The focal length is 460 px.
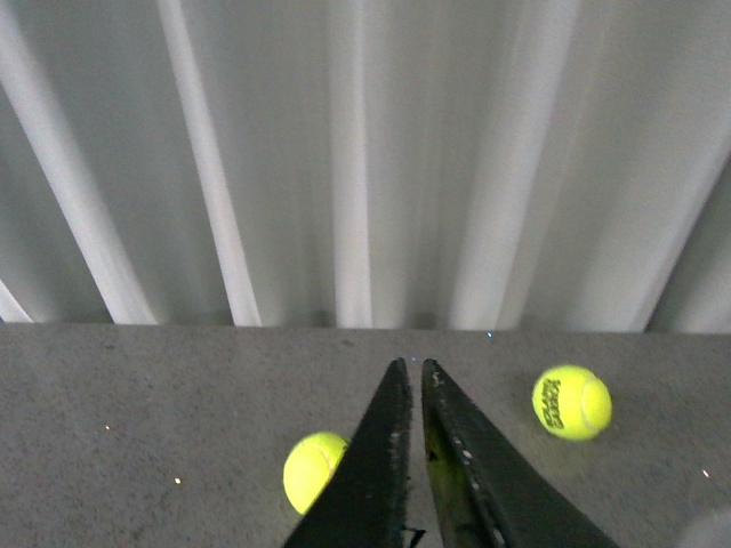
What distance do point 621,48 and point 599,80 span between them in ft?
0.10

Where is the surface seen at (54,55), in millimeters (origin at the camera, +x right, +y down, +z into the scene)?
(-265, -192, 385)

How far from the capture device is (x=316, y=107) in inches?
16.88

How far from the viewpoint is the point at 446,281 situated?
0.55m

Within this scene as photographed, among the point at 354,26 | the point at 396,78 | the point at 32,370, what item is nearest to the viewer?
the point at 354,26

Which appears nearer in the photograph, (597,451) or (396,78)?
(396,78)

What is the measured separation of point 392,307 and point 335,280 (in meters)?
0.08

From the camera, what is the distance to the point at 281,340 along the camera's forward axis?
0.56 metres

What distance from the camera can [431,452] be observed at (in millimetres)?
87

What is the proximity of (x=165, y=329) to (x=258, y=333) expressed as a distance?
119 mm

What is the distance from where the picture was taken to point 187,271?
56.7 centimetres

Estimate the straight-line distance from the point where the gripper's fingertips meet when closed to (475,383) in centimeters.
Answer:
43.7

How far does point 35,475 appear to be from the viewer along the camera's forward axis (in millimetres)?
406

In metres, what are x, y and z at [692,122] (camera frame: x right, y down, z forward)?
(0.306, -0.148, 0.421)

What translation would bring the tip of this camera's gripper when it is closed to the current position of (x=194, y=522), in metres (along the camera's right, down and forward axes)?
(-0.151, 0.180, 0.275)

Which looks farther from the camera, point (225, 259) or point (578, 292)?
point (578, 292)

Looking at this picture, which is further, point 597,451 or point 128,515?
point 597,451

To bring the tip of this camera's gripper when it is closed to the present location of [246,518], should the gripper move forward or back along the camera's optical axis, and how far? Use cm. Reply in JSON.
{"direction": "forward", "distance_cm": 27.7}

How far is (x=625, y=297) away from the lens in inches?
21.44

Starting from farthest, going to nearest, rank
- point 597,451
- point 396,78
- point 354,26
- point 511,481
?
point 597,451, point 396,78, point 354,26, point 511,481

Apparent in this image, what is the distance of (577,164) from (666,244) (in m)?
0.14

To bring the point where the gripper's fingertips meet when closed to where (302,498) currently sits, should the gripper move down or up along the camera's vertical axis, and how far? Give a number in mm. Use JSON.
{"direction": "down", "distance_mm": 147}

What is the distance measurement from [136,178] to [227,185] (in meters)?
0.11

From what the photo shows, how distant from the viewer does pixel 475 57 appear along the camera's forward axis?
0.40m

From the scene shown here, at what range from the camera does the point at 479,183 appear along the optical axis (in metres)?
0.47

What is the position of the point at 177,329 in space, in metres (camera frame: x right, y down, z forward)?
(-0.237, 0.061, 0.574)

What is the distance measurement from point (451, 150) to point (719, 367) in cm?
42.1
